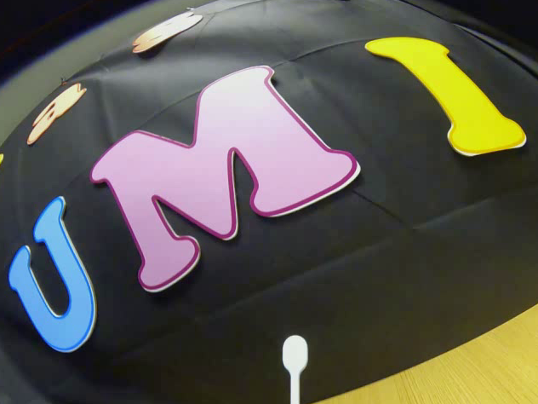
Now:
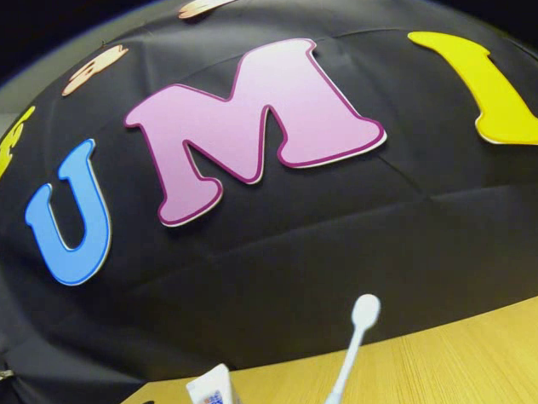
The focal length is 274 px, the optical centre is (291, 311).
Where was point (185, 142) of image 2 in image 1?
[154, 198]
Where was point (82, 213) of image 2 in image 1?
[63, 279]
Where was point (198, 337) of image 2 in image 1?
[199, 394]
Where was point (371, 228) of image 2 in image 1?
[358, 270]
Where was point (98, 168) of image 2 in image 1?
[72, 229]
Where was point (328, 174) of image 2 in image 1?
[305, 219]
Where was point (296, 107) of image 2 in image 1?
[263, 148]
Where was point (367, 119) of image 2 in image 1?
[337, 152]
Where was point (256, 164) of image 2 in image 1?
[230, 217]
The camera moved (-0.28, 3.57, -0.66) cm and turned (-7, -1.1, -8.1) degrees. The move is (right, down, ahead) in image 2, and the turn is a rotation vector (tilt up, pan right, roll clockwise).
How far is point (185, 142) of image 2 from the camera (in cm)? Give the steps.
In image 1: (154, 198)
Lens distortion: too large to triangulate
Depth ≈ 30.8 cm
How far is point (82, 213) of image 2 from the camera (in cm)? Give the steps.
In image 1: (63, 279)
Lens distortion: too large to triangulate
Depth ≈ 38.7 cm
